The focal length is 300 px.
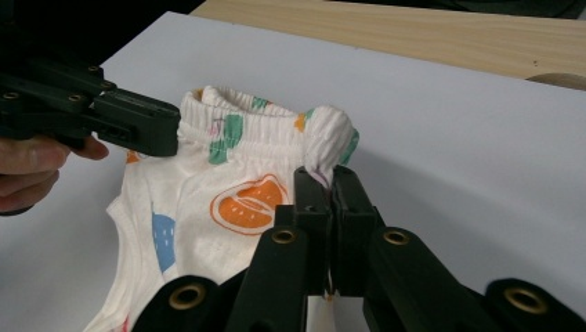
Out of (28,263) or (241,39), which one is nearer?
(28,263)

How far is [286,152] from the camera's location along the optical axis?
11.9 cm

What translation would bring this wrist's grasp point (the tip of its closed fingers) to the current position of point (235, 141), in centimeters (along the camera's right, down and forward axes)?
(-3.4, -1.7, 1.9)

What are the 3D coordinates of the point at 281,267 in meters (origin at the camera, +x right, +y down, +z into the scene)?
(-0.002, 0.020, 0.060)

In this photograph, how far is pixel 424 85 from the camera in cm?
21.7

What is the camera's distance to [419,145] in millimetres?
188

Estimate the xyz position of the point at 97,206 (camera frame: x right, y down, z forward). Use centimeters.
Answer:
(-17.4, 3.7, 26.6)

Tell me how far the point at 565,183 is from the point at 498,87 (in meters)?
0.075

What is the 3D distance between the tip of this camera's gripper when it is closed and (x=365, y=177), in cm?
8.4

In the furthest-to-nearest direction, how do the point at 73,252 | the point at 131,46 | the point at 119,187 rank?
the point at 131,46
the point at 119,187
the point at 73,252

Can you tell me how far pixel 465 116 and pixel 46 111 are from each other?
230 millimetres

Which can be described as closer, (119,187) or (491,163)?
(491,163)

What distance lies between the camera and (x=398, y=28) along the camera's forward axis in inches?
11.95

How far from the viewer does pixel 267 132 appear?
0.400ft

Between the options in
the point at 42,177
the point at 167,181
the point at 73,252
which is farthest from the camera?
the point at 73,252

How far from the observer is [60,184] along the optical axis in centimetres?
31.4

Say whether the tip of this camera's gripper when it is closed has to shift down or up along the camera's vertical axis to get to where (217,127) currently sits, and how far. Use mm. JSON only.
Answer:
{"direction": "up", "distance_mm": 24}

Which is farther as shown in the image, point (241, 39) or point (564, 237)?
point (241, 39)

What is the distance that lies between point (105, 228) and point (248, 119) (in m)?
0.194

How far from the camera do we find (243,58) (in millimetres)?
332

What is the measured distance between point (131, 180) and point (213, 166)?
0.189 feet

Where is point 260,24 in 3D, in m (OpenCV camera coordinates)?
(-0.045, -0.197, 0.418)

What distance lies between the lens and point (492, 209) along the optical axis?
151 millimetres

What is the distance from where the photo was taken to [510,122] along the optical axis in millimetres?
175

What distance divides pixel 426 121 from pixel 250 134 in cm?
12.8

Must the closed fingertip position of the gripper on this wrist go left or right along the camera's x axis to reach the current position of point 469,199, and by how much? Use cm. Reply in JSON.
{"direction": "right", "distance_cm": 8.4}

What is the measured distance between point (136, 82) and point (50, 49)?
0.771 ft
